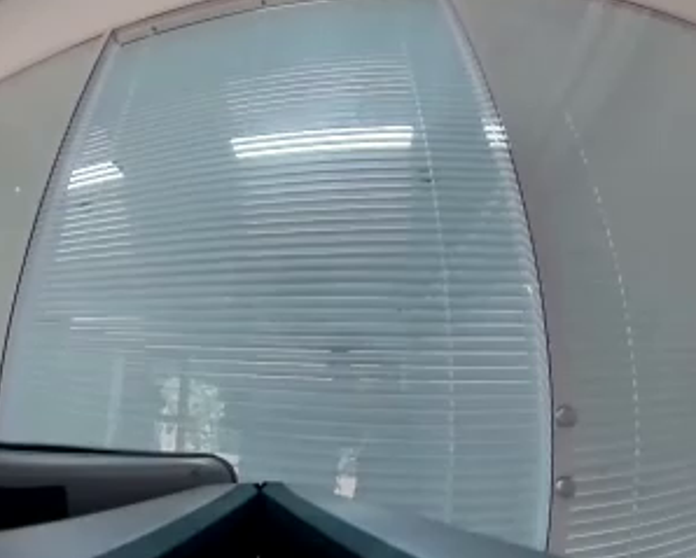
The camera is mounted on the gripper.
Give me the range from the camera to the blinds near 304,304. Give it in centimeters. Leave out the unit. 64.2
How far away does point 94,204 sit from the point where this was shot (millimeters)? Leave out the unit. 736
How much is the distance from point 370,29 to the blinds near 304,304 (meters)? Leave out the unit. 0.814
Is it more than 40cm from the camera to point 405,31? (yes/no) yes
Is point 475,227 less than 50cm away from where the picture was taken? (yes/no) no
